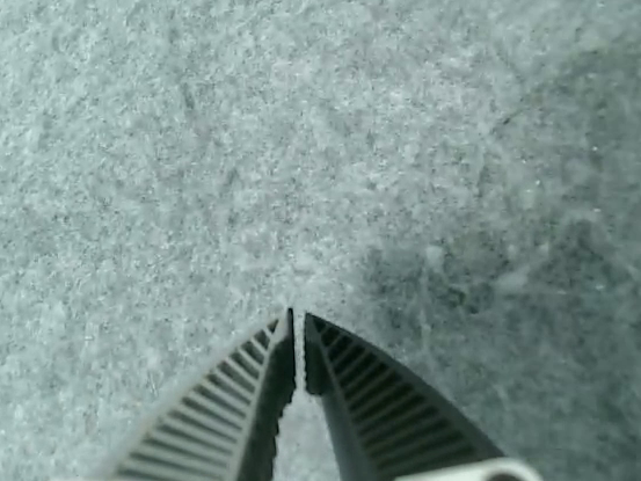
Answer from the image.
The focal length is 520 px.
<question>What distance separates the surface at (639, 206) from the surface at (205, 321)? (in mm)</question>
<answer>125</answer>
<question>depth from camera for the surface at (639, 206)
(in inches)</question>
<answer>5.0</answer>
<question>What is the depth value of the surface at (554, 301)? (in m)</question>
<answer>0.130</answer>
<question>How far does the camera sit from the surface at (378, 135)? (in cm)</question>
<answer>15.6</answer>
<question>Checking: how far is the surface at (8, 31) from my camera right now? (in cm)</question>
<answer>22.5</answer>
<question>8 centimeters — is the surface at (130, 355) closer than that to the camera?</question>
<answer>No.</answer>
